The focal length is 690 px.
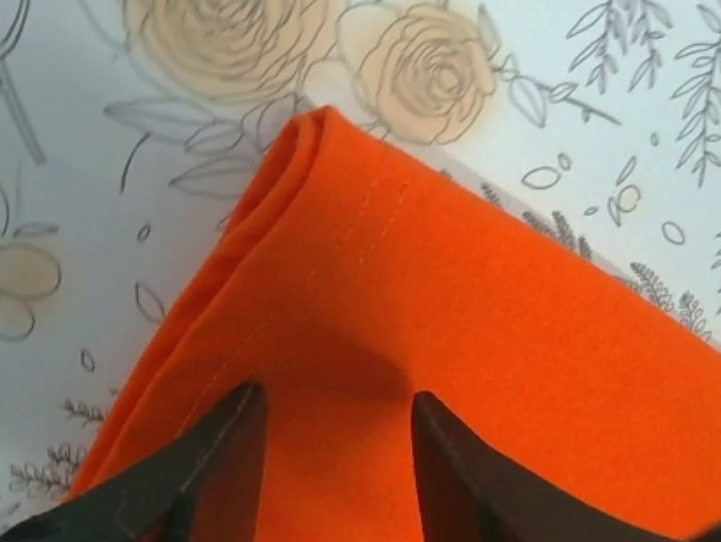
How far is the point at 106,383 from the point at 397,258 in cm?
6.6

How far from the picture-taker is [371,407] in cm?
15.2

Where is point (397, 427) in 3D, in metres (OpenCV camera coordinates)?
(0.008, 0.036, 0.156)

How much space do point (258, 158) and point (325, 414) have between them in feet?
0.18

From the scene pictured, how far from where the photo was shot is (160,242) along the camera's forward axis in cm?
13.6

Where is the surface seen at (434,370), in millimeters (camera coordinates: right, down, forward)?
(16, 22, 152)

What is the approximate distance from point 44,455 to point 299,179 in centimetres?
8.1

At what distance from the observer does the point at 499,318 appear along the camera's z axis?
5.91 inches

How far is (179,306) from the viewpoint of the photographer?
134 mm

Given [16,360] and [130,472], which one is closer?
[130,472]

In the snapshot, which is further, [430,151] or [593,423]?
[593,423]

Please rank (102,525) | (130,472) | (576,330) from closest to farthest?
(102,525)
(130,472)
(576,330)

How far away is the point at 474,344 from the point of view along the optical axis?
15.1cm

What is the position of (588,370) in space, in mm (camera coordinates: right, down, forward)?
(54, 24, 162)

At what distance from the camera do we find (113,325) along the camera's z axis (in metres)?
0.14

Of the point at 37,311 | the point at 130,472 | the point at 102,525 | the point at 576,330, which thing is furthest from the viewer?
the point at 576,330

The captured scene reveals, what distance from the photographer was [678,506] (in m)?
0.19

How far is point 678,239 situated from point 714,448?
60 mm

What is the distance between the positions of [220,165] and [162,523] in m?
0.08

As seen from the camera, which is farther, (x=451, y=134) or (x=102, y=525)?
(x=451, y=134)

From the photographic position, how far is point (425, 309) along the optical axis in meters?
0.14

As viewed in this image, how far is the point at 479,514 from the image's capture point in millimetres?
80

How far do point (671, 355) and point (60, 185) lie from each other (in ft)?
0.47
